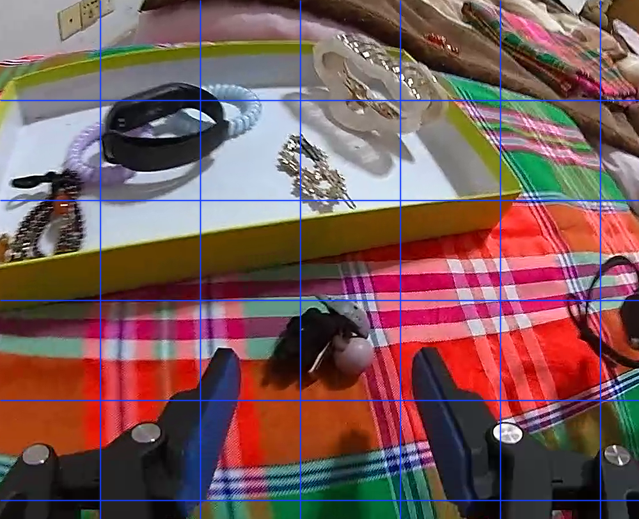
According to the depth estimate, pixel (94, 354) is 13 cm from the camera.
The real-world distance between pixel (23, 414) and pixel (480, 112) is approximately 36 cm.
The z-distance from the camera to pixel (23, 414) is 11 cm.
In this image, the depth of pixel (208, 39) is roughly 38 cm.
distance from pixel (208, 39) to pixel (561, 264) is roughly 41 cm
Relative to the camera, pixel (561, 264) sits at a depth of 21 cm.
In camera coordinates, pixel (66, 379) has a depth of 12 cm.
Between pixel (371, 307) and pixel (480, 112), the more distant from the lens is pixel (480, 112).
